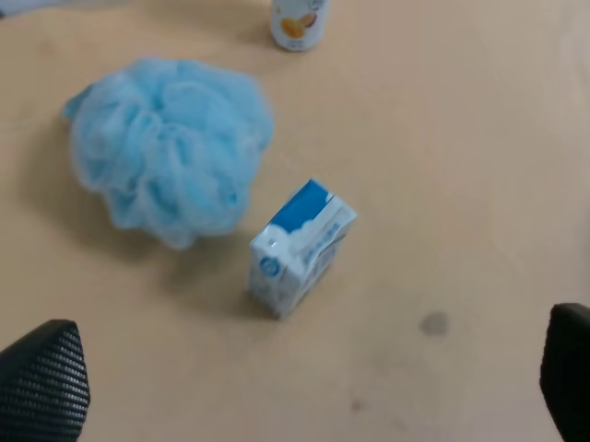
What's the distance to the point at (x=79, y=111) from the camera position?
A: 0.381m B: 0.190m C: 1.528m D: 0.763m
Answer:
A
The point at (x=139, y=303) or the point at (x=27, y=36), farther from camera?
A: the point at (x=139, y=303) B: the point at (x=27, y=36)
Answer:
B
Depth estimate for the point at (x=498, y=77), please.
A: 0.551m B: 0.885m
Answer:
A
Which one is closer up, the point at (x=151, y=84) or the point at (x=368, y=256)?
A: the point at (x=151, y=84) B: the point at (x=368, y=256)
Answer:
A
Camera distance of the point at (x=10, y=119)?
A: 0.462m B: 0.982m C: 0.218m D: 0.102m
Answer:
A
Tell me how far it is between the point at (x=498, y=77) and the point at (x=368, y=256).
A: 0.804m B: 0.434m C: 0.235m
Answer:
C
